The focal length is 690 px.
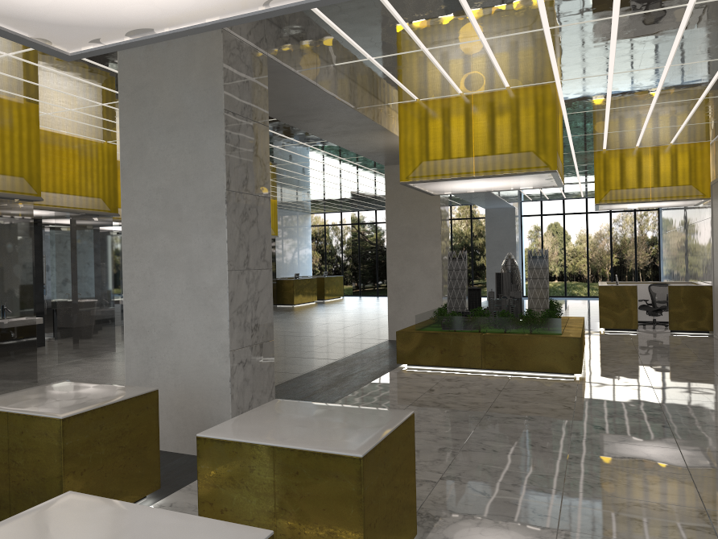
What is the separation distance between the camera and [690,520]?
727cm

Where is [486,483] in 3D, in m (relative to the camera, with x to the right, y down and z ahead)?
(1.32, 2.33, 8.05)

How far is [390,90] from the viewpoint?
14.5 meters

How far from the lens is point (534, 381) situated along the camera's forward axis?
14.9 metres

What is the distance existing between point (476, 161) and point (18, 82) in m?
9.42

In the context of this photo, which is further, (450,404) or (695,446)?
(450,404)

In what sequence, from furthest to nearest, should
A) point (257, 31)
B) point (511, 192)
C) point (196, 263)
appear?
point (511, 192), point (257, 31), point (196, 263)

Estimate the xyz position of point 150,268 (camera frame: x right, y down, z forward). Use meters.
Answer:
(-2.71, -0.01, 8.73)

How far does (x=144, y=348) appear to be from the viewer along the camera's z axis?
877cm

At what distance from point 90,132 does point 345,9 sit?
953 cm

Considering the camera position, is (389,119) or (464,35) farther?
(389,119)

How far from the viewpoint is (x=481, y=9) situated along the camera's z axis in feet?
33.5

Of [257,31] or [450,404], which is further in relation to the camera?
[450,404]

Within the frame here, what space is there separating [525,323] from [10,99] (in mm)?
11689

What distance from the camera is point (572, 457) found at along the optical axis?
30.5 feet

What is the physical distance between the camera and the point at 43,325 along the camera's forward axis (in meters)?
19.5

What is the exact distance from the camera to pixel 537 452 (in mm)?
9461

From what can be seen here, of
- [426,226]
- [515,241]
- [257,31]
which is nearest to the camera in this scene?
[257,31]

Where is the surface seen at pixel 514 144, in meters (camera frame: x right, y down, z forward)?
(3.06, -2.54, 15.19)

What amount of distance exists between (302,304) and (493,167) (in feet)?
83.6

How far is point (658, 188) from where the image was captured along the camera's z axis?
24.7 meters

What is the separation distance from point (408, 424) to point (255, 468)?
1.53 m

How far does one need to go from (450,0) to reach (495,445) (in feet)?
19.4
